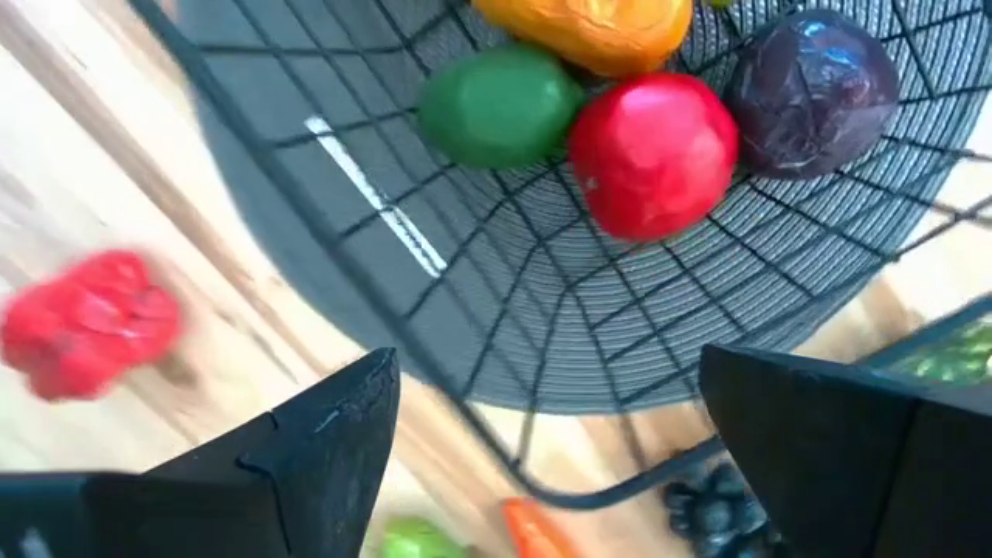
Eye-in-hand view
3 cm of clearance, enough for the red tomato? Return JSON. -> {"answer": false}
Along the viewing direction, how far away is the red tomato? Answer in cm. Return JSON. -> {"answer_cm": 18.2}
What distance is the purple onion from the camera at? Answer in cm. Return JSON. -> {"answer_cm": 18.6}
